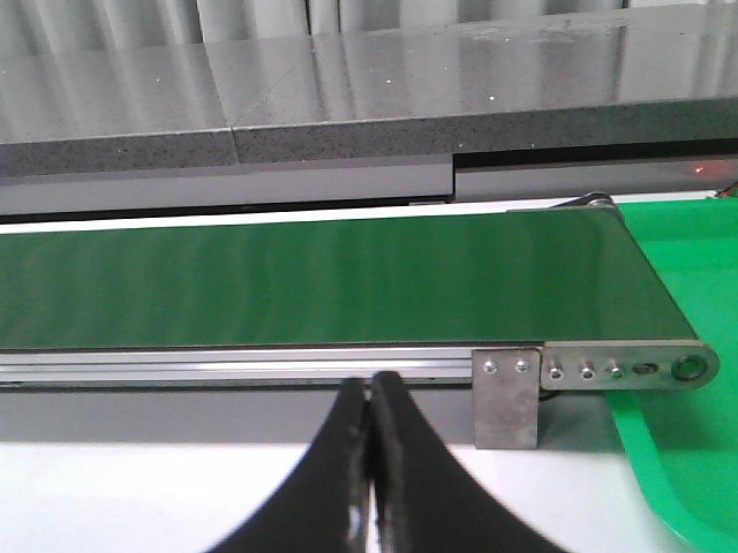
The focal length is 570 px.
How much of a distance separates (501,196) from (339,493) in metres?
0.558

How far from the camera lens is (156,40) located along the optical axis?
1.173 m

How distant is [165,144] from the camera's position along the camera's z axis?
1.913 ft

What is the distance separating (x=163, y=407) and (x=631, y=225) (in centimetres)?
39.2

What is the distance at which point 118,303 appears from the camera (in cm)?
34.9

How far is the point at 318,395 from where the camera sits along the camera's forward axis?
0.368 meters

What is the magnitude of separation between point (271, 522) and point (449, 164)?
543 mm

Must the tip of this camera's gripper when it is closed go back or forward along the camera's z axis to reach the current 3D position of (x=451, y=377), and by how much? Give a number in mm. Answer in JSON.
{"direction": "forward", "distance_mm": 179}

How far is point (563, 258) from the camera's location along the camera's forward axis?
0.348 meters

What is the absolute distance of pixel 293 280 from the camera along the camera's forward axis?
35.4cm

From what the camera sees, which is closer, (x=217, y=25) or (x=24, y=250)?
(x=24, y=250)

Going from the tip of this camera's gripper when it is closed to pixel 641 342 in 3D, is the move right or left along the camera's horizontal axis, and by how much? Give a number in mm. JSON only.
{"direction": "right", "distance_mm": 129}

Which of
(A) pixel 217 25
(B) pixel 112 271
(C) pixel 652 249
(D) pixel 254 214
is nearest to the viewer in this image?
(B) pixel 112 271

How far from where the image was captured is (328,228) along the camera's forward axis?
412mm

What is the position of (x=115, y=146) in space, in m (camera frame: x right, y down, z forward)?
(-0.257, -0.120, 0.590)

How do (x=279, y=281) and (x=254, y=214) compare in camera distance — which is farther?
(x=254, y=214)

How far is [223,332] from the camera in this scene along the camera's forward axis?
313 mm

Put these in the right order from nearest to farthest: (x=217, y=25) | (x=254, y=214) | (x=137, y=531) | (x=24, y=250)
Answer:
1. (x=137, y=531)
2. (x=24, y=250)
3. (x=254, y=214)
4. (x=217, y=25)

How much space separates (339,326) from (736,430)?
22.0cm

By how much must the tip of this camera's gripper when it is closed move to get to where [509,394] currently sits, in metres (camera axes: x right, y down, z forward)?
(0.071, 0.036, 0.177)

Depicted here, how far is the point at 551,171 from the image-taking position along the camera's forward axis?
0.581 m

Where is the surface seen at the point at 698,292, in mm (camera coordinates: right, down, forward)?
(246, 21, 424)

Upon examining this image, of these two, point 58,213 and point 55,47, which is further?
point 55,47

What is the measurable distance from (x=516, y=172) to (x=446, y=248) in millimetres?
251

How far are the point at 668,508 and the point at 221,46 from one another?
103.7cm

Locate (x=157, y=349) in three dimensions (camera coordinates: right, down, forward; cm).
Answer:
(-11.2, 4.7, 30.8)

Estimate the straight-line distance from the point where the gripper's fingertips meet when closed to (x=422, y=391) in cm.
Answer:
24.8
